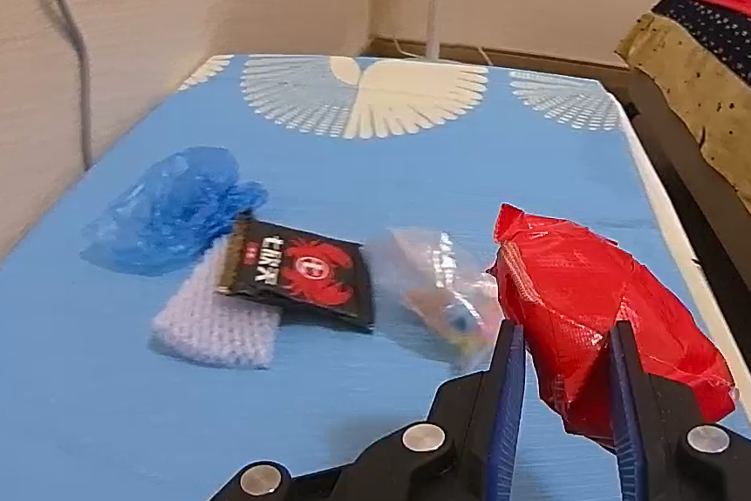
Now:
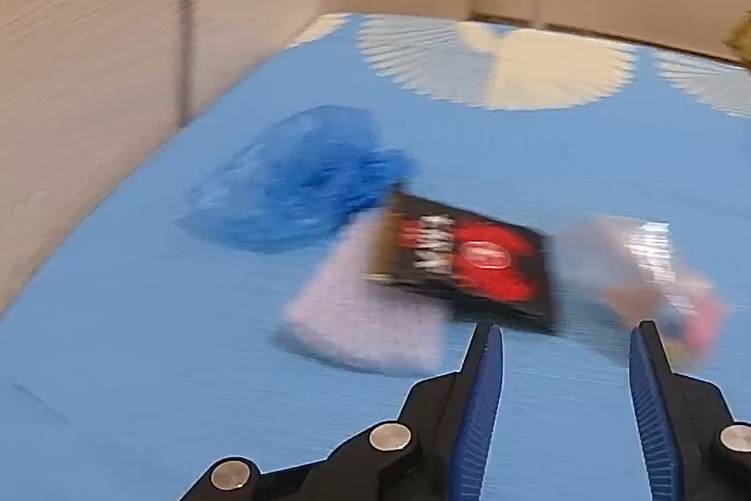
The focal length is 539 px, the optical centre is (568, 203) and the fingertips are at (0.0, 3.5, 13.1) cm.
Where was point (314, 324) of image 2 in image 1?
[176, 329]
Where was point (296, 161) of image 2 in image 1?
[170, 197]
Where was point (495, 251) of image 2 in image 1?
[317, 264]
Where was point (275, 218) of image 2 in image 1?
[153, 246]
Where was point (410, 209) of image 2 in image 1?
[253, 232]
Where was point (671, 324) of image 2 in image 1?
[462, 322]
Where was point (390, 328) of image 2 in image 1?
[233, 331]
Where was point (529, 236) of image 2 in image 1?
[348, 250]
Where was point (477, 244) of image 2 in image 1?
[305, 259]
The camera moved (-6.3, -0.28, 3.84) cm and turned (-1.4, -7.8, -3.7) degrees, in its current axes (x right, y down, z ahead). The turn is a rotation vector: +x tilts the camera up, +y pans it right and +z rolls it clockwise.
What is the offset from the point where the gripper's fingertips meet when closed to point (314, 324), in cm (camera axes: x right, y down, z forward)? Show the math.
In image 1: (176, 329)
Lens distortion: too large to triangulate
Depth: about 18.9 cm
Right of the camera: about -9.8 cm
Down from the camera: about 4.7 cm
Offset = (right, down, depth) - fingertips = (-9.8, 4.7, 18.9) - (0.0, 3.5, 13.1) = (-9.8, 1.2, 5.8) cm
Between the fingers? no
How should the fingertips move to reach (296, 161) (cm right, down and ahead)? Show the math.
In image 1: (170, 197)
Lens distortion: too large to triangulate
Depth: about 26.2 cm
Right of the camera: about -14.6 cm
Down from the camera: about -2.2 cm
Offset = (right, down, depth) - fingertips = (-14.6, -2.2, 26.2) - (0.0, 3.5, 13.1) = (-14.6, -5.7, 13.1) cm
Between the fingers? no
